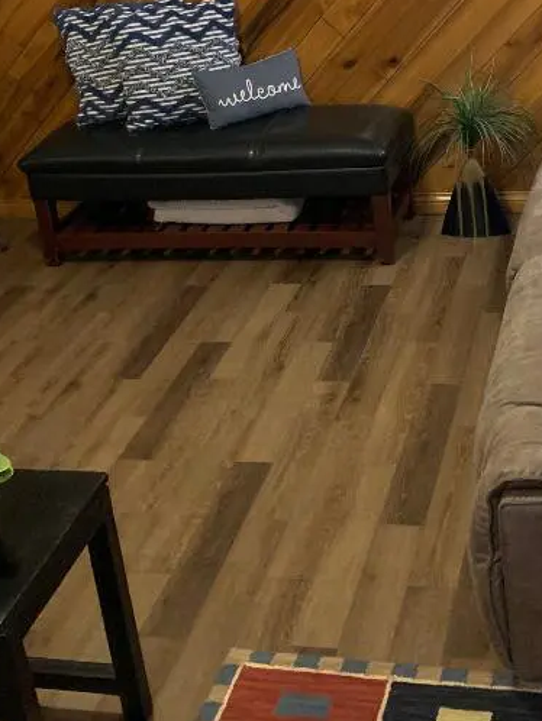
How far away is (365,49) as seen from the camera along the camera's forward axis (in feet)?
14.5

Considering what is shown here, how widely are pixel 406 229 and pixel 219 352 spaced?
1.04m

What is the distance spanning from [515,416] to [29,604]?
92 centimetres

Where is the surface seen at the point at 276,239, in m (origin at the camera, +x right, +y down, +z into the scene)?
(0.02, -0.42, 4.25)

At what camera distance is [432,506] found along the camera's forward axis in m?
2.90

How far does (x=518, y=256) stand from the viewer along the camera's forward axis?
312cm

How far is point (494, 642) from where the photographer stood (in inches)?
91.1

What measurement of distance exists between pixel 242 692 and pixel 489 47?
267cm

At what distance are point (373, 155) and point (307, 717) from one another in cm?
208

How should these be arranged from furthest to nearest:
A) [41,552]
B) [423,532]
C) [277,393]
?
1. [277,393]
2. [423,532]
3. [41,552]

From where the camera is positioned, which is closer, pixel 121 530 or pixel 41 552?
pixel 41 552

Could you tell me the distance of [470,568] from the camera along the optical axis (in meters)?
2.31

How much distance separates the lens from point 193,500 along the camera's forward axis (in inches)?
120

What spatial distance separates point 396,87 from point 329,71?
259 mm

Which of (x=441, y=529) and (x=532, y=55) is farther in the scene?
(x=532, y=55)

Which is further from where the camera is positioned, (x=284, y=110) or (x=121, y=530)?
(x=284, y=110)

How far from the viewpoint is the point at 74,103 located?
15.9ft

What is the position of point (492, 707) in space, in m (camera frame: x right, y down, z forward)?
(0.40, 0.63, 2.31)

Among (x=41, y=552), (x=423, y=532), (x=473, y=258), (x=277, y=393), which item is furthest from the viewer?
(x=473, y=258)

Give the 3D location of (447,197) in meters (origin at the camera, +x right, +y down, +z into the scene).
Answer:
(0.66, -0.60, 4.52)

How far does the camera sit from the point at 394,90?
4451mm

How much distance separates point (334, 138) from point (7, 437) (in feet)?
4.71

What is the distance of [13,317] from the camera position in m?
4.20
